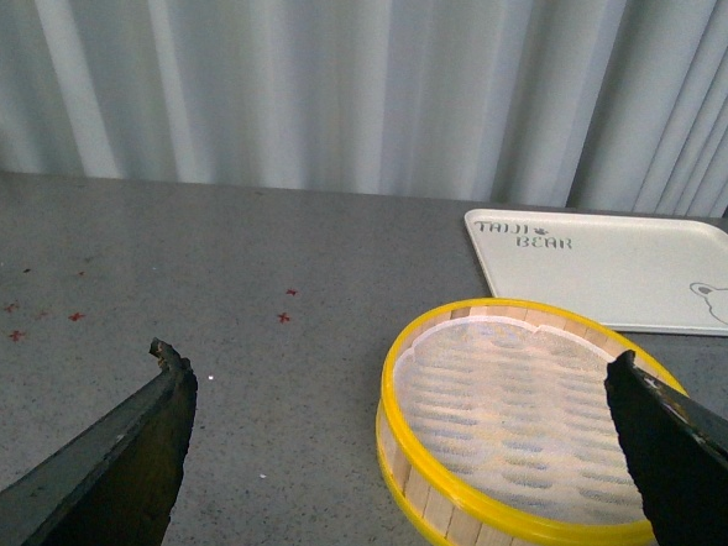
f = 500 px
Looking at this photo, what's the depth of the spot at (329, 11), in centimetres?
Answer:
65.9 cm.
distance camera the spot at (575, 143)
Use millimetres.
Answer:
The spot at (575, 143) sits about 731 mm away.
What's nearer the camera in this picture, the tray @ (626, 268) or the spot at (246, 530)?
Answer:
The spot at (246, 530) sits closer.
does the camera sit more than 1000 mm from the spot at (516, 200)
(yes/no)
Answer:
no
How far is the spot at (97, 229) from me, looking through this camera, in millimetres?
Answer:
Close to 642 mm.
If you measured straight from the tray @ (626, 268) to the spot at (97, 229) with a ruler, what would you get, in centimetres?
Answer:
Just about 68.5 cm.
